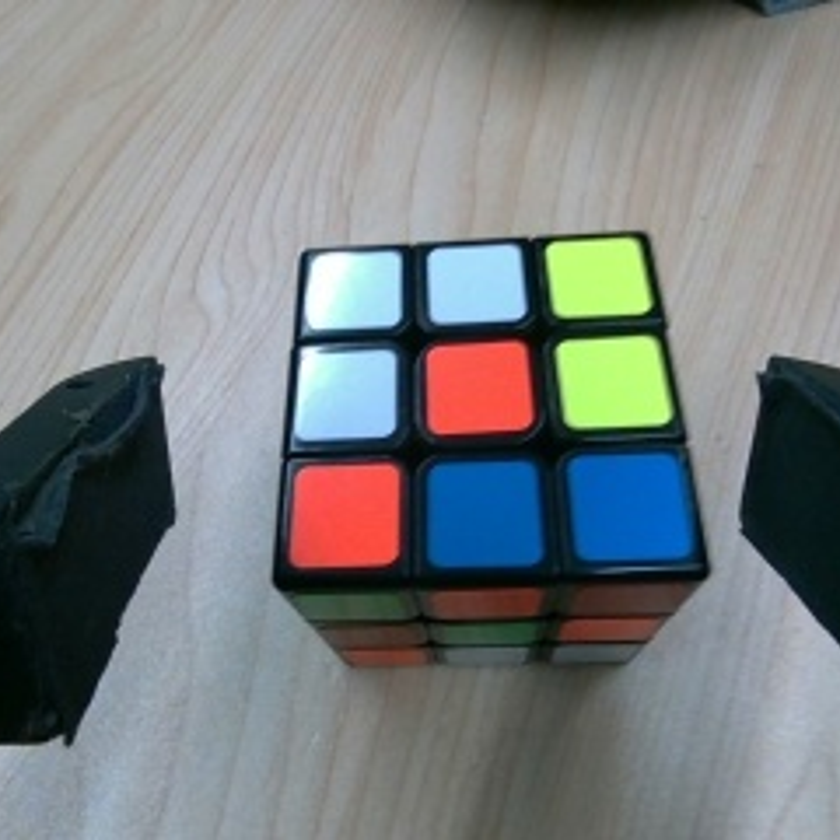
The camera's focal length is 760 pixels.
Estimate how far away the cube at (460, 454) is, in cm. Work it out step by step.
Physical span ≈ 5.3 cm
Edges: (282, 464), (684, 443)
Span in the image = √((684 - 282)² + (464 - 443)²) = 403 px
Distance = focal length · physical span / span in the image = 760 · 5.3 / 403 = 10.0 cm
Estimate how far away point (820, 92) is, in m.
0.208
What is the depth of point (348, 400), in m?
0.104
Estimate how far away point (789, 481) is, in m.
0.091
